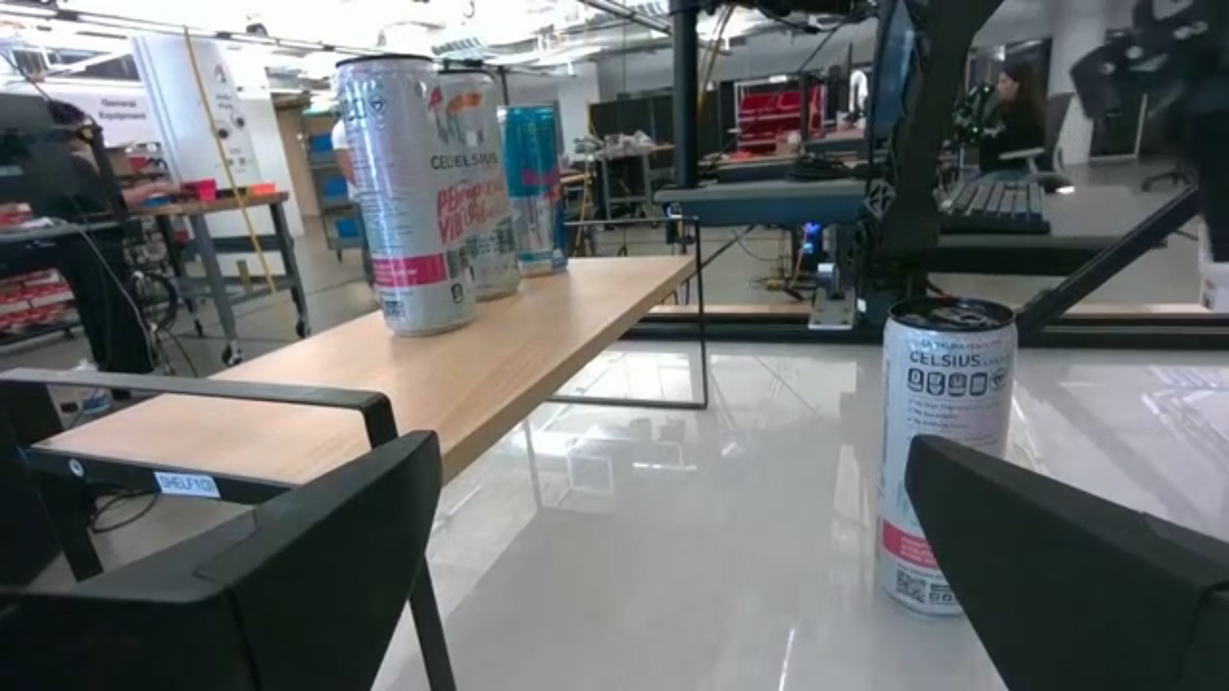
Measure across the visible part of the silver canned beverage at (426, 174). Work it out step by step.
True span ~ 15.3 cm
Edge pixels: (404, 56), (456, 328)
Span in pixels = sqrt((456 - 404)**2 + (328 - 56)**2) = 277 px
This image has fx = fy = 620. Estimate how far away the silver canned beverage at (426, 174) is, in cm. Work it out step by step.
Distance = focal length * true span / span in pixels = 620 * 15.3 / 277 = 34.2 cm
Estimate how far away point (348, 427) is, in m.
0.252
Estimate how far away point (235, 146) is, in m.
3.620
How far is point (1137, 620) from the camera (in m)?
0.066
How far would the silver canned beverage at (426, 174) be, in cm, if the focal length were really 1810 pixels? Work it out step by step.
Distance = focal length * true span / span in pixels = 1810 * 15.3 / 277 = 100.0 cm
